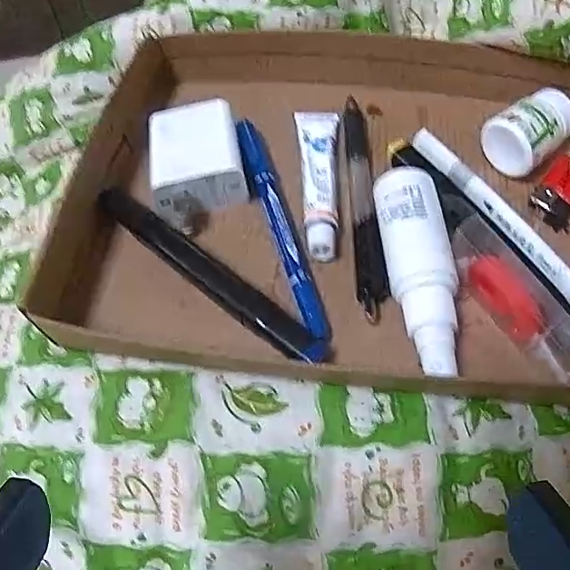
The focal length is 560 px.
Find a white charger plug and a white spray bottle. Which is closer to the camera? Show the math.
White charger plug: at (194, 152), depth ≈ 26.5 cm
White spray bottle: at (417, 264), depth ≈ 22.4 cm
Depths: 22.4 < 26.5
Closer: white spray bottle
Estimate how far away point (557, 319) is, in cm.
21.3
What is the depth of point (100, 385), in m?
0.236
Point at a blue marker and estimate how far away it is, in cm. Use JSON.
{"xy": [283, 237], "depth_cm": 25.8}
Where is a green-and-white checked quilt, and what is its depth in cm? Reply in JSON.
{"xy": [270, 568], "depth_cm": 19.4}
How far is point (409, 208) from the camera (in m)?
0.236
